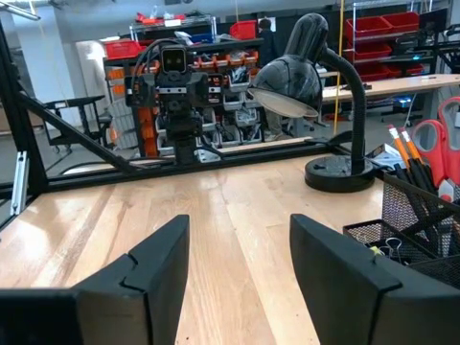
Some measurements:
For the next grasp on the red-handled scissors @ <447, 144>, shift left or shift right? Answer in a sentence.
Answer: From the hand's current position, the red-handled scissors @ <447, 144> are to the right.
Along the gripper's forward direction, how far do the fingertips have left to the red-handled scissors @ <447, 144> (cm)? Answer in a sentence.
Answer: Measured along the approach axis, the fingertips are short of the red-handled scissors @ <447, 144> by 22.8 centimetres.
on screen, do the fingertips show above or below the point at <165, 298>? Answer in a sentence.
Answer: In the picture, the fingertips are above the point at <165, 298>.
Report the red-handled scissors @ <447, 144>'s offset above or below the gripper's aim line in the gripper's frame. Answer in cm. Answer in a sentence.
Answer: The gripper's vertical error to the red-handled scissors @ <447, 144>, expressed in its own frame, is 3.1 centimetres down.
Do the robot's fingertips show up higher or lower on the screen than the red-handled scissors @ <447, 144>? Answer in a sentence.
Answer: The robot's fingertips are lower in the photo.
